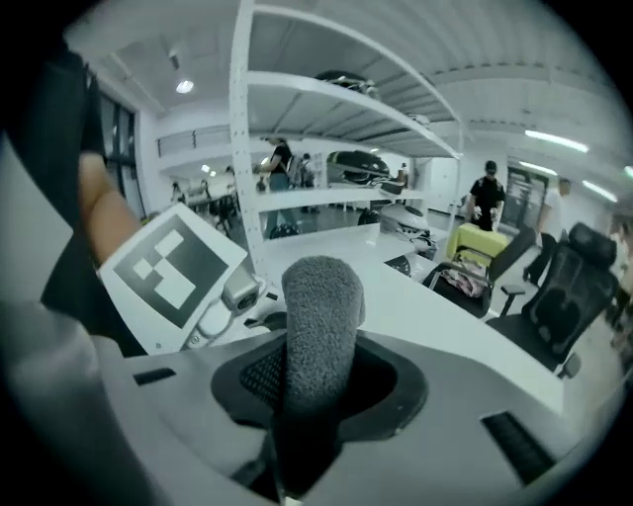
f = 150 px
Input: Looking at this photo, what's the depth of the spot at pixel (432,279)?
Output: 86.5 cm
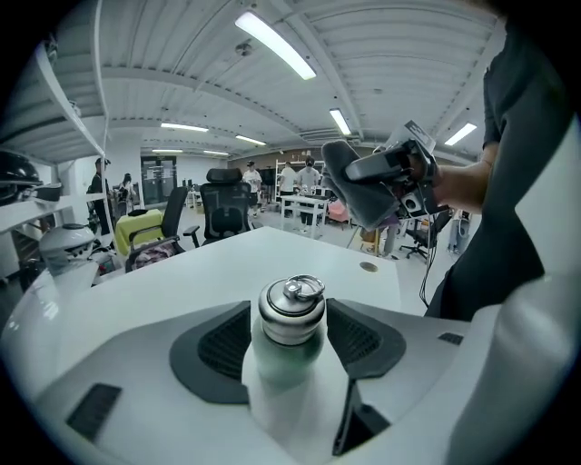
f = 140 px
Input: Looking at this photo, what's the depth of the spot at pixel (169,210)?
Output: 94.0 cm
